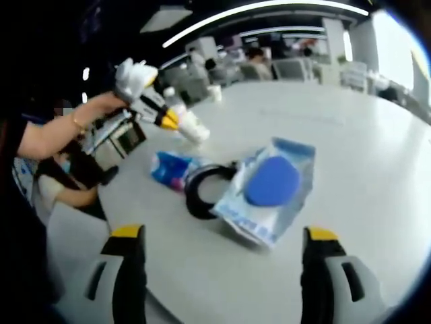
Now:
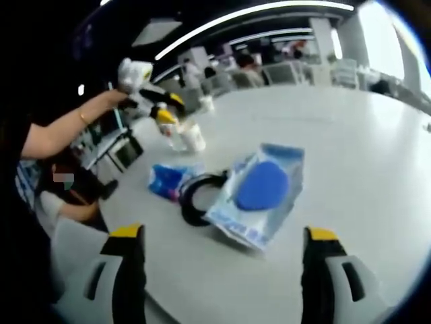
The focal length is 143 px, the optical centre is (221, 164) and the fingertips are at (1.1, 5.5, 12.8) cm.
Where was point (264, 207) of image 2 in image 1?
[274, 203]
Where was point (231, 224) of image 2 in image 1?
[241, 219]
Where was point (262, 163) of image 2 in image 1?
[273, 158]
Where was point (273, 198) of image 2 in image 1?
[284, 194]
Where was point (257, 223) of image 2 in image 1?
[267, 220]
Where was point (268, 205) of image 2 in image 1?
[278, 202]
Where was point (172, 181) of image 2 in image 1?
[177, 170]
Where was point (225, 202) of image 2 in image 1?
[235, 195]
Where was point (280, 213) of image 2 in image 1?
[290, 211]
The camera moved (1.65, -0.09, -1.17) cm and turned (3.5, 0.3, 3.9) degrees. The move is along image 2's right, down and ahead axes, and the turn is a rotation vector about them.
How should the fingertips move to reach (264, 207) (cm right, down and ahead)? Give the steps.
Match in image 1: (274, 203)
Lens distortion: too large to triangulate
Estimated depth ≈ 20.3 cm
Right of the camera ≈ 6.5 cm
Down from the camera ≈ 6.5 cm
From the fingertips = (right, down, depth) - fingertips = (6.5, 6.5, 20.3) - (1.1, 5.5, 12.8) = (5.4, 1.0, 7.5) cm
Between the fingers? no
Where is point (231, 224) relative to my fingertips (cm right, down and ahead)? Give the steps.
Match in image 1: (241, 219)
Lens distortion: small
Corrected for the turn = (241, 219) rotated by (-3.5, -0.3, -3.9) degrees = (245, 228)
Shift in x = 245 - 231 = 14 px
Pixels from centre = 245 - 221 = 24 px
Depth = (focal length · move right - pixels from centre · move ahead) / shift = (143 · 1.65 - 24 · (-1.17)) / 14 = (235.95 - (-28.08)) / 14 = 264.03 / 14 = 18.9 cm
Right of the camera ≈ 1.4 cm
Down from the camera ≈ 8.4 cm
From the fingertips = (right, down, depth) - fingertips = (1.4, 8.4, 18.9) - (1.1, 5.5, 12.8) = (0.3, 2.9, 6.1) cm
Between the fingers? no
